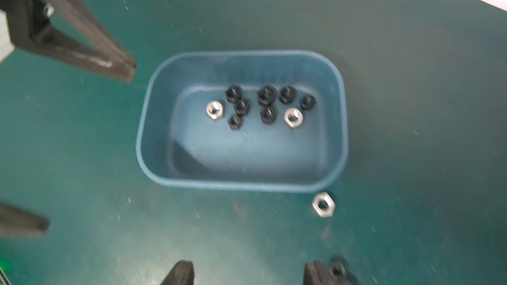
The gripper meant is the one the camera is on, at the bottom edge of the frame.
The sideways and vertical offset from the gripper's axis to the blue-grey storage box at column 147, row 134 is 12.4 cm left and 5.2 cm down.
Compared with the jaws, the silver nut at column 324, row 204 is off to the right.
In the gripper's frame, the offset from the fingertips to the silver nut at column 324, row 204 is 10.5 cm right, 12.6 cm down and 18.6 cm forward.
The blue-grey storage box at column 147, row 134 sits 26.1 cm from the gripper's fingertips.
